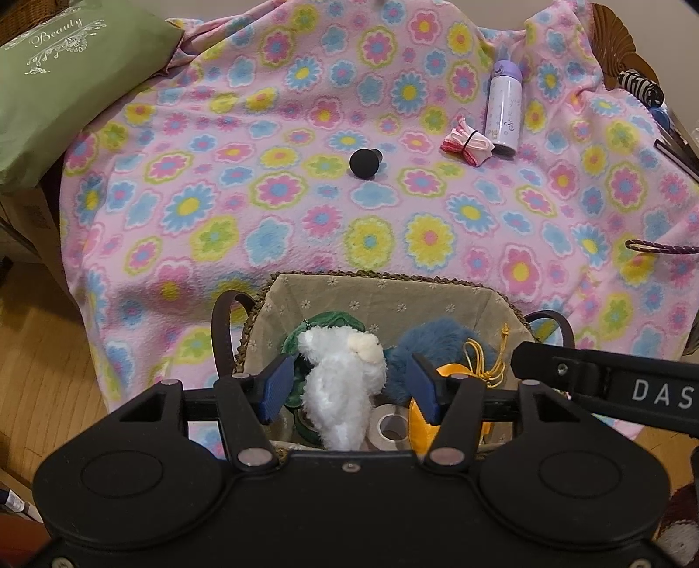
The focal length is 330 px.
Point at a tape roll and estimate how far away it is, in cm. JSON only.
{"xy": [391, 426], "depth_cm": 21.5}
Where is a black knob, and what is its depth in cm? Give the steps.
Pixel: (363, 163)
Opposite edges: (348, 163), (380, 164)
Apparent size = √((380 - 348)² + (164 - 163)²) = 32 px
Actual size ≈ 4.0 cm
Distance = focal length · actual size / apparent size = 330 · 4.0 / 32 = 41.2 cm
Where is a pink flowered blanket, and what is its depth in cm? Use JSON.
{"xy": [306, 210], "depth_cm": 34.0}
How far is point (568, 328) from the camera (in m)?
0.23
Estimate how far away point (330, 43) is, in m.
0.46
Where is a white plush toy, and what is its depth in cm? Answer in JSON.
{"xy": [341, 393], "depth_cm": 18.4}
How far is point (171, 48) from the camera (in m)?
0.43
